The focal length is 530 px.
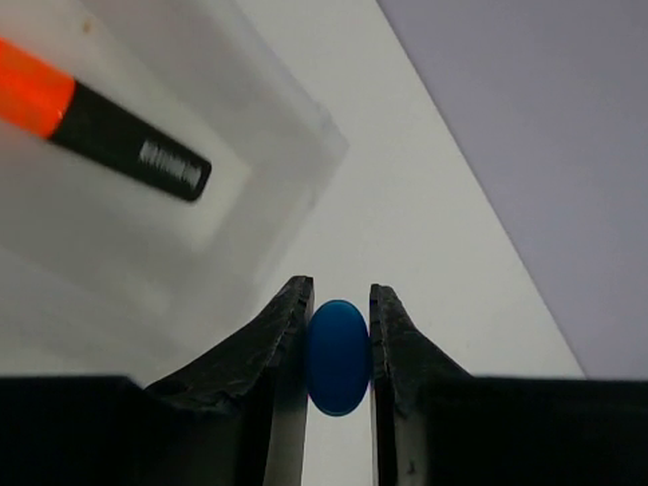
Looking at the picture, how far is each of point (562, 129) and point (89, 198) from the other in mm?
296

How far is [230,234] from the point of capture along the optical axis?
0.288 metres

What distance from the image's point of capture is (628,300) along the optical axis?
0.501 m

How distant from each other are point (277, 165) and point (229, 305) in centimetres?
8.6

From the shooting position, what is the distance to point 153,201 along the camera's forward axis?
25.5cm

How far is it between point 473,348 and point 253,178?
31.7 centimetres

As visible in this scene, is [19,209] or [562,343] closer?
[19,209]

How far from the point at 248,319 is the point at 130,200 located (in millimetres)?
99

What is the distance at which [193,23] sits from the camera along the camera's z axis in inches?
7.67

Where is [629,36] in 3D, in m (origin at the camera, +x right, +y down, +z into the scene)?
(0.162, -0.109, 0.263)

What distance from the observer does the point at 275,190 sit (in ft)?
0.908

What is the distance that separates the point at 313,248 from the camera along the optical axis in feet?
1.111

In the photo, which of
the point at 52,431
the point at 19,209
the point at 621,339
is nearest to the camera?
the point at 52,431

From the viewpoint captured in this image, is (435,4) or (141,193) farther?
(435,4)

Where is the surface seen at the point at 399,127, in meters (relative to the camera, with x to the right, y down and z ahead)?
(0.055, -0.083, 0.377)

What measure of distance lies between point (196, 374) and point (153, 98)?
0.640ft

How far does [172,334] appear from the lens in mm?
276

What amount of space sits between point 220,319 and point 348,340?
20.8 cm

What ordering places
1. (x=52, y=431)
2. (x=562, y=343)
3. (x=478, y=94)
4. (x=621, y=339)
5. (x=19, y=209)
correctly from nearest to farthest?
(x=52, y=431) < (x=19, y=209) < (x=478, y=94) < (x=621, y=339) < (x=562, y=343)

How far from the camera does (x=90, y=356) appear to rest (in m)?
0.250

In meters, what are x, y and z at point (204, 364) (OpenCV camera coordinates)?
(-0.019, 0.019, 0.086)

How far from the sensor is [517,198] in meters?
0.453
